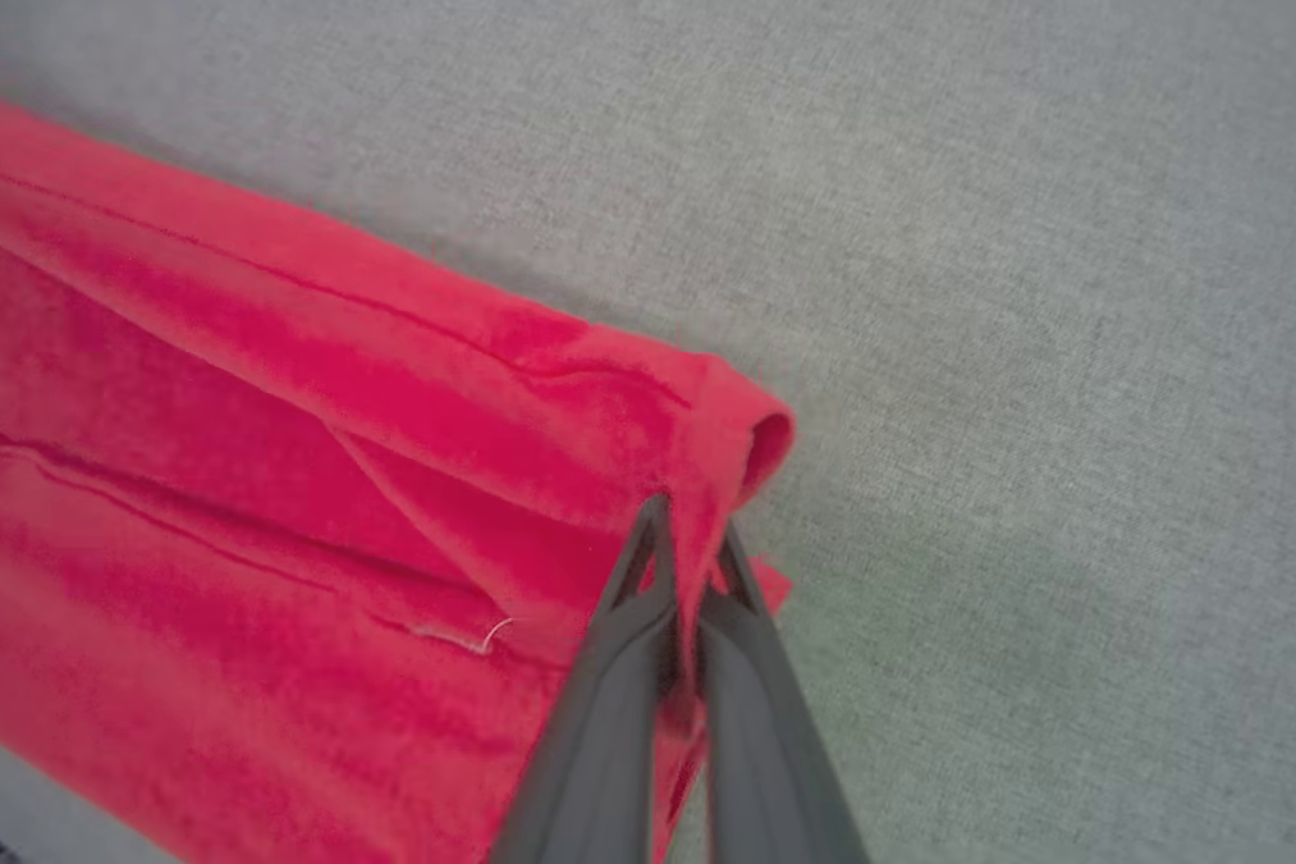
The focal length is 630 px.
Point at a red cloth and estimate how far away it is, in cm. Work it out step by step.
Location: (370, 456)
Edge pixels: (74, 789), (323, 218)
Apparent span = √((323 - 74)² + (789 - 218)²) = 623 px
Physical span ≈ 16.1 cm
Depth = focal length · physical span / apparent span = 630 · 16.1 / 623 = 16.3 cm
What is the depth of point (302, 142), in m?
0.200
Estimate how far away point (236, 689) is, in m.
0.153
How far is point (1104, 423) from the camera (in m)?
0.170
